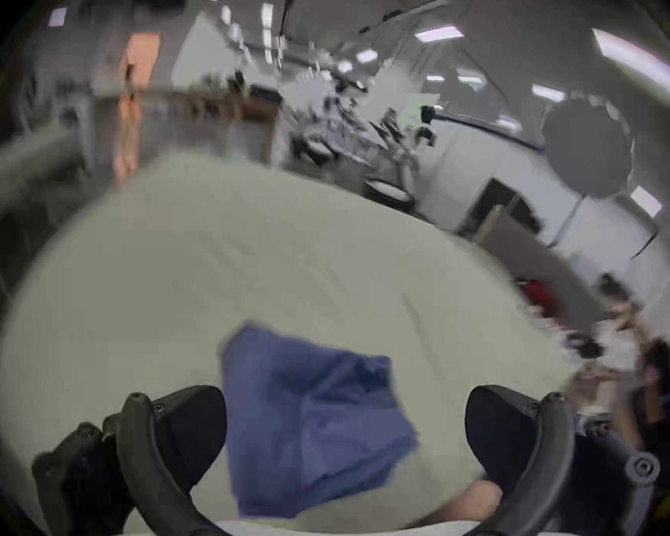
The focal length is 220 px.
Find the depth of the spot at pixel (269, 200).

26.2in, roughly.

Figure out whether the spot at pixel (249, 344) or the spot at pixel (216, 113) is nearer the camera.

Pretty sure it's the spot at pixel (249, 344).

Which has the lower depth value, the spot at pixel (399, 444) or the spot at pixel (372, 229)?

Pretty sure it's the spot at pixel (399, 444).

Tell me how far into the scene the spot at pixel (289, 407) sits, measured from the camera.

8.7in.

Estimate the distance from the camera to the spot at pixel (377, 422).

9.1in from the camera.

